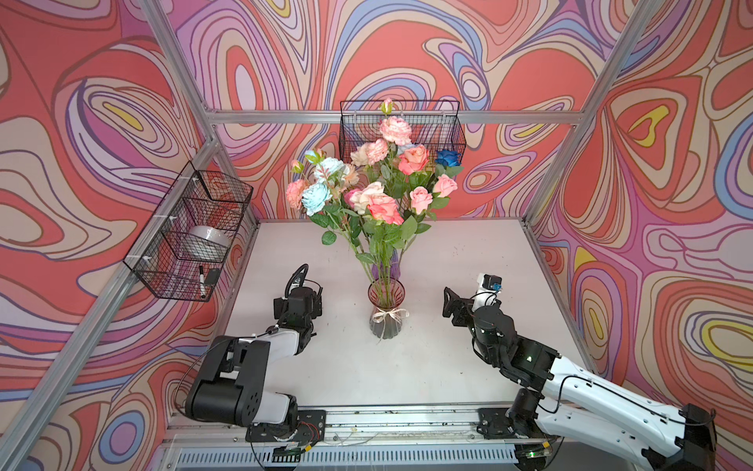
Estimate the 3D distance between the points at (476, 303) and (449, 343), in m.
0.295
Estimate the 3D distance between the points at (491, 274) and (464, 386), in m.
0.376
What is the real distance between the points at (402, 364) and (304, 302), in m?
0.354
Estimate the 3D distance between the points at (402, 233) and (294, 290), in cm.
31.9
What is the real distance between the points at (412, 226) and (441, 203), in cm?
10.3
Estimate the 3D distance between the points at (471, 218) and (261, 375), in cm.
107.7
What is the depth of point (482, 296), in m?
0.652
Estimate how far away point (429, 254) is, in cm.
111.3
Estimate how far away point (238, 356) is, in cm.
49.6
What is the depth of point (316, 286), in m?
0.831
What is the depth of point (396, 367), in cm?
84.4
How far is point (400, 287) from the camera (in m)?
0.790
